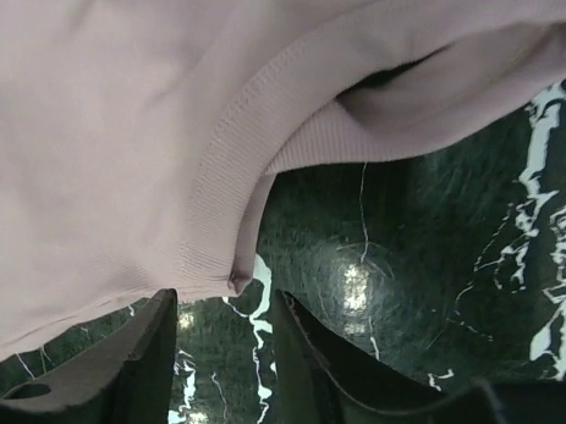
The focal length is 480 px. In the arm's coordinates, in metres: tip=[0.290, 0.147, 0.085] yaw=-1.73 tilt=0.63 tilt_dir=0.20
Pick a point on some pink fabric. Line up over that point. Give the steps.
Pink fabric: pixel (70, 119)
Where the gripper would land: (264, 239)
Error right in the image ≈ -0.090 m
Error up in the image ≈ 0.052 m
Image right, in the arm's axes = (cos(yaw), sin(yaw)) = (cos(-1.73), sin(-1.73)) = (-0.159, -0.987)
Image up, in the arm's axes = (-sin(yaw), cos(yaw)) = (0.987, -0.159)
Move = error right * image right + error up * image up = -0.090 * (-0.159, -0.987) + 0.052 * (0.987, -0.159) = (0.066, 0.081) m
Goal = tip + move = (0.290, 0.147) + (0.066, 0.081) = (0.356, 0.228) m
Length of the move = sqrt(0.066^2 + 0.081^2) = 0.104 m
Lined up already (within 0.02 m)? 0.104 >= 0.02, so no
